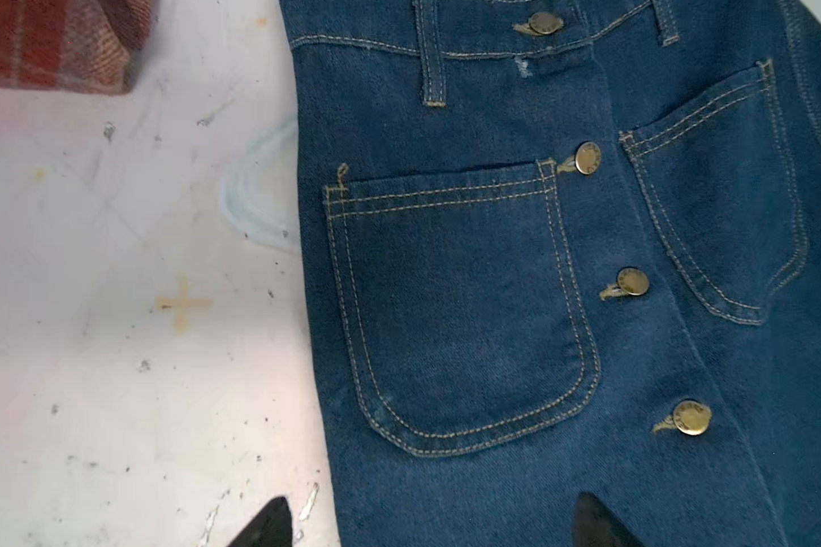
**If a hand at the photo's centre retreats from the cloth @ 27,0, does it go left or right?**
right

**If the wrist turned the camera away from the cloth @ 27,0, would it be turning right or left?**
right

